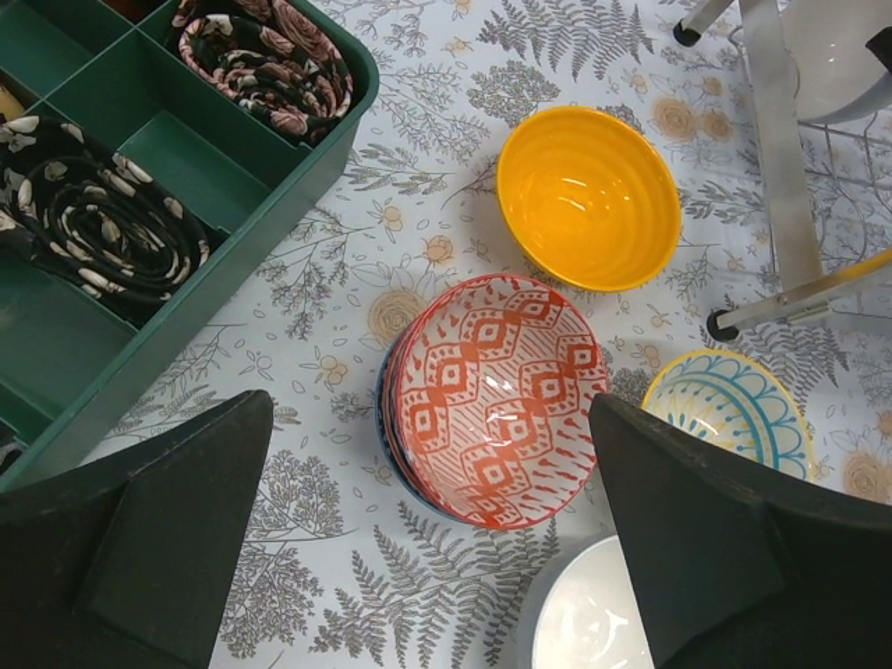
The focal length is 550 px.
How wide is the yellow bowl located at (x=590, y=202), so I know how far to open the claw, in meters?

Looks like 0.126 meters.

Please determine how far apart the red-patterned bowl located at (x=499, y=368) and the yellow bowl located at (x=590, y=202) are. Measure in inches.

roughly 5.9 inches

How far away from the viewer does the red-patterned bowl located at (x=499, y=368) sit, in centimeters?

That's 30.2 centimeters.

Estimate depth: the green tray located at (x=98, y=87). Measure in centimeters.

I'd estimate 27.5 centimeters.

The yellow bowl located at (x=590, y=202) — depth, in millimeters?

The yellow bowl located at (x=590, y=202) sits about 376 millimeters away.

